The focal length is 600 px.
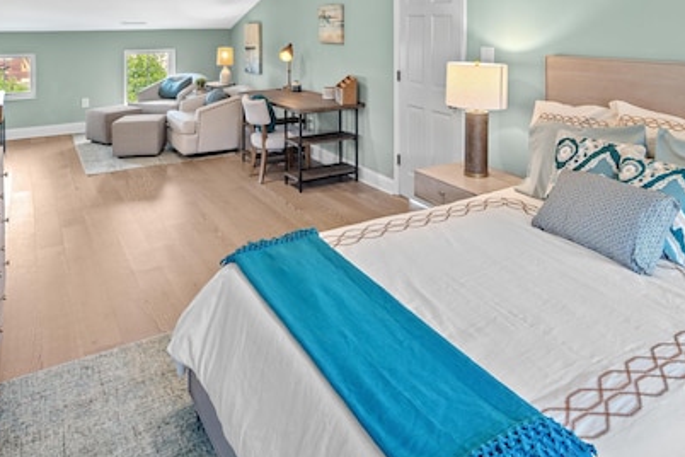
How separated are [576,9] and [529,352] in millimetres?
2379

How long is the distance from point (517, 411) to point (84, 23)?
8.34 metres

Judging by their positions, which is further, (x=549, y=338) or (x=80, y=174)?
(x=80, y=174)

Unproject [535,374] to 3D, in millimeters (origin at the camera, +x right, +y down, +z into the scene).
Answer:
(486, 365, 1464)

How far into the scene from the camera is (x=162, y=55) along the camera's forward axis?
29.8 ft

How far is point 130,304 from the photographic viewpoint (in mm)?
3385

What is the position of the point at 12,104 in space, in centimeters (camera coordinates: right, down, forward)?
(-435, -164, 826)

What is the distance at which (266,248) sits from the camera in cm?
227

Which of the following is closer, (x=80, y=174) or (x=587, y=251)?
(x=587, y=251)

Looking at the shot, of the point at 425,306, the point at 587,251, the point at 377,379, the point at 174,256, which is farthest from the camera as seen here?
the point at 174,256

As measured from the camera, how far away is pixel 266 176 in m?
6.15

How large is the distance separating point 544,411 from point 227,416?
3.05 ft

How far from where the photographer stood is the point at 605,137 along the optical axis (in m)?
2.59

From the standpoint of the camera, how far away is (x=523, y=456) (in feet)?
3.67

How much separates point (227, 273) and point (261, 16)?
6281 millimetres

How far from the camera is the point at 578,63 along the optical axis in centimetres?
317

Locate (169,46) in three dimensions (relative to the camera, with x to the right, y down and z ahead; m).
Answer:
(-2.53, -2.68, 9.02)

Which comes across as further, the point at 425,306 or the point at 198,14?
the point at 198,14

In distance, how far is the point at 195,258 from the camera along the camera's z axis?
13.2 ft

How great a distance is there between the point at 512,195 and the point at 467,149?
785mm

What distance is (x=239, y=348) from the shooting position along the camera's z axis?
1870mm

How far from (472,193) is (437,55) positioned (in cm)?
158

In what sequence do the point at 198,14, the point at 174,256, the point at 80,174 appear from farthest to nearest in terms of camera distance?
1. the point at 198,14
2. the point at 80,174
3. the point at 174,256
